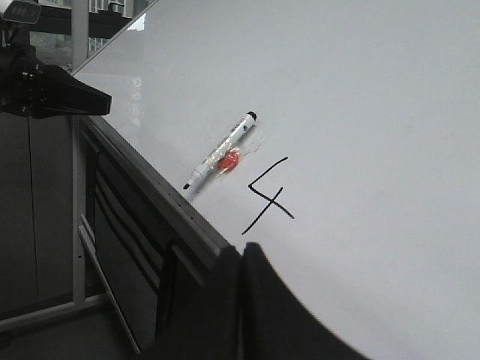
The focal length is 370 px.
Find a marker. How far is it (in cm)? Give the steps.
Pixel: (200, 172)
Endpoints: (185, 189), (254, 114)
Span in pixels = sqrt((254 - 185)^2 + (189 - 114)^2) = 102 px
Actual span: about 12.9 cm
Distance from the camera = focal length * actual span / span in pixels = 370 * 12.9 / 102 = 46.8 cm
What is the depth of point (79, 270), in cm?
116.2
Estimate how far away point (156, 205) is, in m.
0.508
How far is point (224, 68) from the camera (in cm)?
59.2
